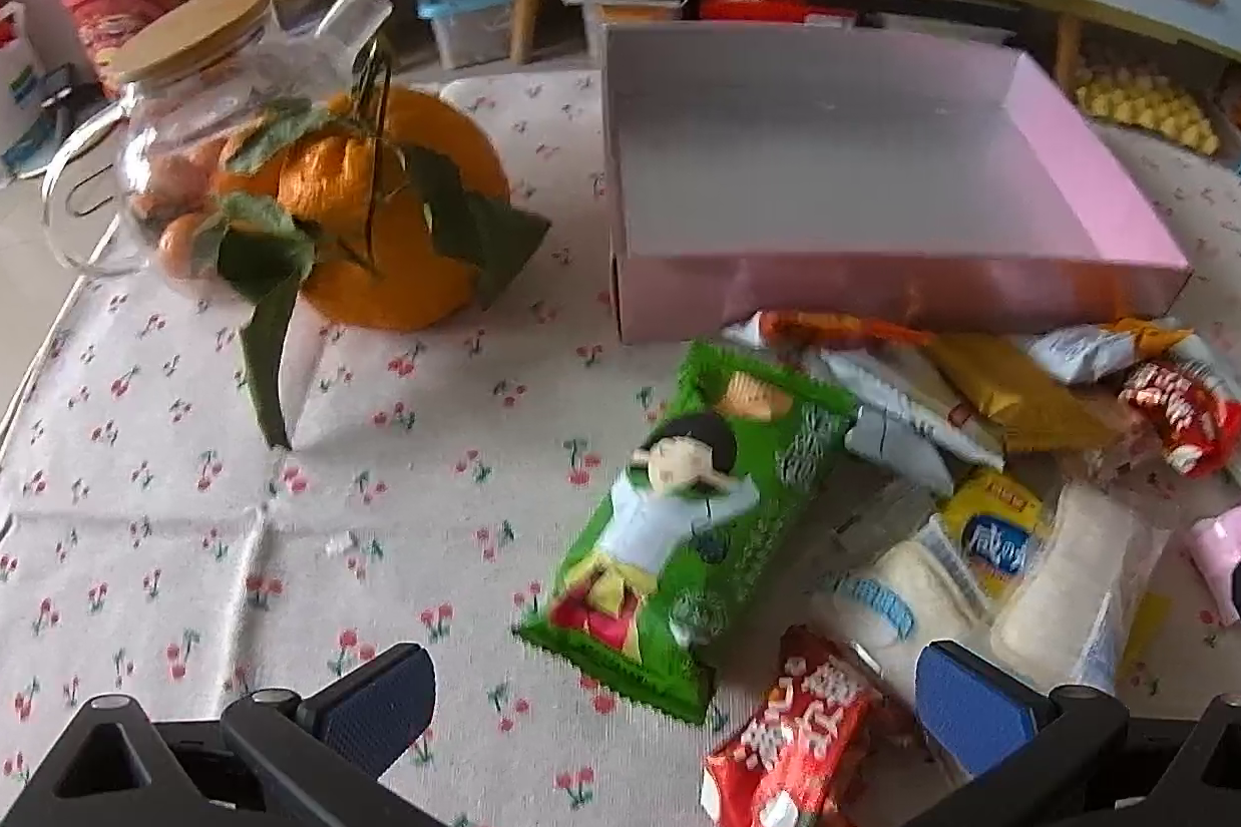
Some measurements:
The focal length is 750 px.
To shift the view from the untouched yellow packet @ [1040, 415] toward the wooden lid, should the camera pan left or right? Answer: left
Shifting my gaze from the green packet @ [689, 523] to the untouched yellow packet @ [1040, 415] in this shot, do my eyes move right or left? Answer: right
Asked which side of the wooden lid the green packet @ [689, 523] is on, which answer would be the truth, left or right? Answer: right
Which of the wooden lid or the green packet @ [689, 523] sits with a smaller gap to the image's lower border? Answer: the green packet
